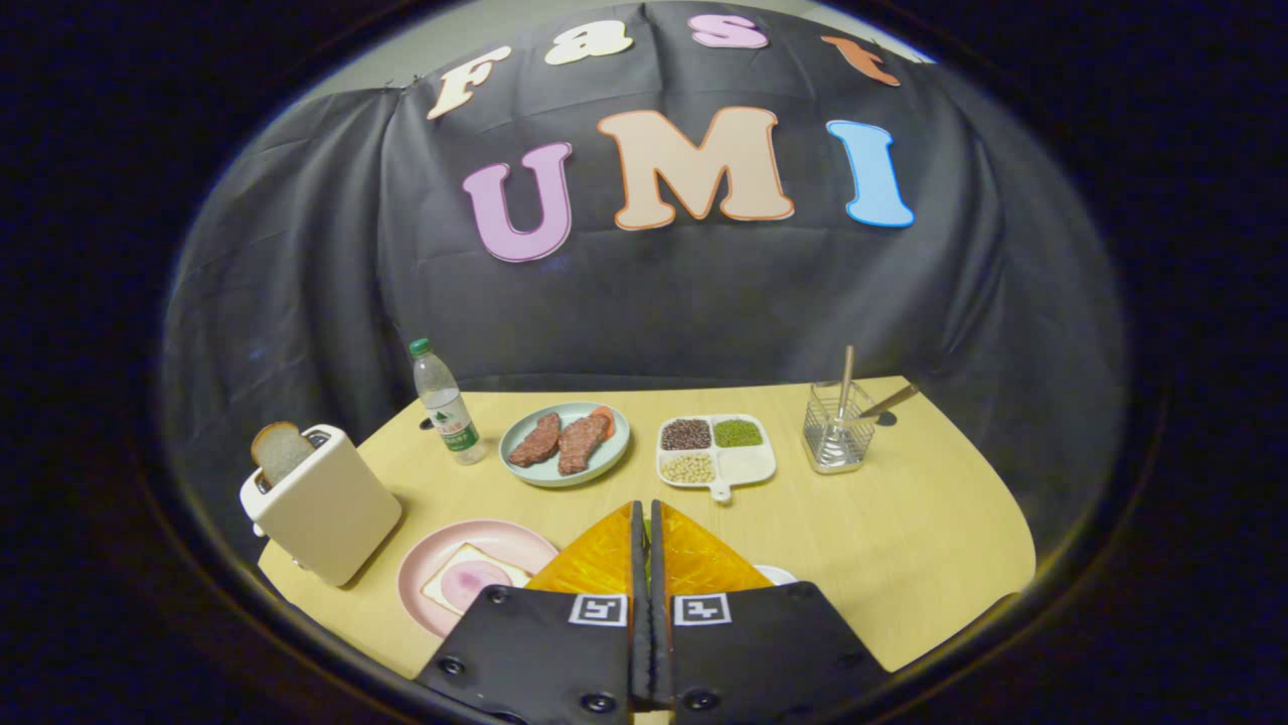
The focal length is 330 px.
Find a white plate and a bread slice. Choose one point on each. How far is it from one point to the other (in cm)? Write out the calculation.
White plate: at (745, 464), depth ≈ 42.4 cm
Bread slice: at (467, 555), depth ≈ 27.7 cm
Offset in the image plane ≈ 35.0 cm
Depth offset = 42.4 - 27.7 = 14.7 cm
Distance = sqrt(offset in the image plane^2 + depth offset^2) = sqrt(35.0^2 + 14.7^2) = 38.0 cm
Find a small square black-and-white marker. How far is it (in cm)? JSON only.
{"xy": [597, 607], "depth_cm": 6.3}
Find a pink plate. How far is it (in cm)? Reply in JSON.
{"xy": [503, 540], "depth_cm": 31.6}
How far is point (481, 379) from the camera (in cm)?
85.9
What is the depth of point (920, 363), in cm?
62.0
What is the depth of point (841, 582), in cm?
23.5
